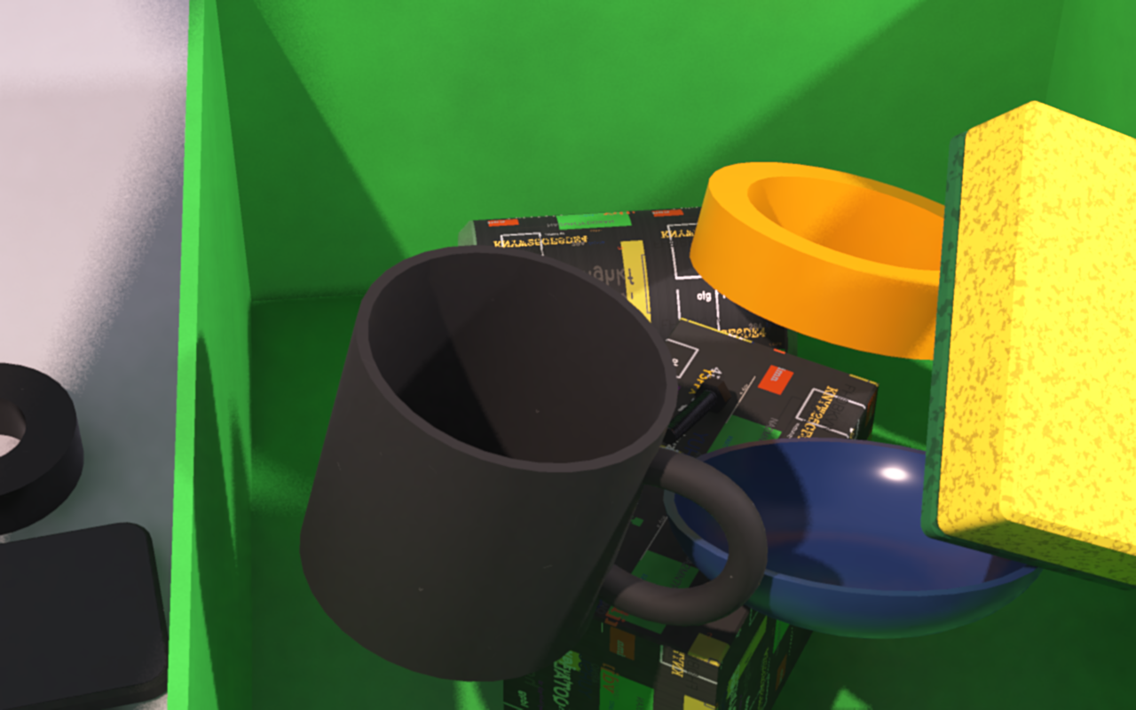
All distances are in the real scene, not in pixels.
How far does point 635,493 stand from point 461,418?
0.08 metres

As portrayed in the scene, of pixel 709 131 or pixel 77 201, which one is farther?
pixel 77 201

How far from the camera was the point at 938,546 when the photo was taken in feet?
2.18

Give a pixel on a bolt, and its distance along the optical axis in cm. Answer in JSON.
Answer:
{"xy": [698, 408], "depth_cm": 69.5}

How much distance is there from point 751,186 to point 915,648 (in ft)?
0.52

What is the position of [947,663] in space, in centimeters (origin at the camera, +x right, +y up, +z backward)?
(12.1, -9.9, -74.1)

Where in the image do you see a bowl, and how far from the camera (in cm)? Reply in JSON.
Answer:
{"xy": [848, 540], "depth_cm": 67.1}

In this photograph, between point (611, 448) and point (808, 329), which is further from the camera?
point (808, 329)

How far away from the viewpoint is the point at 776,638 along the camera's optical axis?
698mm

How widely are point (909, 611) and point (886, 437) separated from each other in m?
0.23

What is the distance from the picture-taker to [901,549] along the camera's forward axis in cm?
66.6

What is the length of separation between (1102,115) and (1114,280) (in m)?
0.19

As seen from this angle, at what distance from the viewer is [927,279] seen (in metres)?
0.69

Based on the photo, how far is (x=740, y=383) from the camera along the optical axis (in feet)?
2.35

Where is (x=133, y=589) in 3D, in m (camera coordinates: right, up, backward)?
(-0.141, -0.076, -0.754)

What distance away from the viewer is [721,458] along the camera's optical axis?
670 mm

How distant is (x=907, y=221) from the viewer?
2.508 ft

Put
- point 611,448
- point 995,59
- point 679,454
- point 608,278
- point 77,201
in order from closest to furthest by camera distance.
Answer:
point 679,454
point 611,448
point 608,278
point 995,59
point 77,201

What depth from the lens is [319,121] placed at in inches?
31.82
